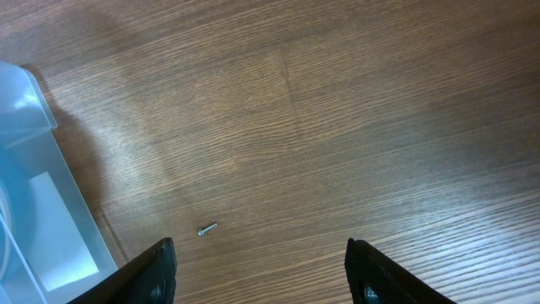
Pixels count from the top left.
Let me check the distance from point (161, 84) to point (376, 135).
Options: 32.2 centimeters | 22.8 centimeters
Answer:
22.8 centimeters
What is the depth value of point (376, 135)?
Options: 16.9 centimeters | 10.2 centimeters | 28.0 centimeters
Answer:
28.0 centimeters
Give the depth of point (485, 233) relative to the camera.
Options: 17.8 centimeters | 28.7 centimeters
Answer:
28.7 centimeters
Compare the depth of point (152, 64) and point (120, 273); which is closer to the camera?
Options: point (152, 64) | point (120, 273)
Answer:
point (120, 273)
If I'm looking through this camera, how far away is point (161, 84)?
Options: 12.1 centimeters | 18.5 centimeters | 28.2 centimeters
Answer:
28.2 centimeters
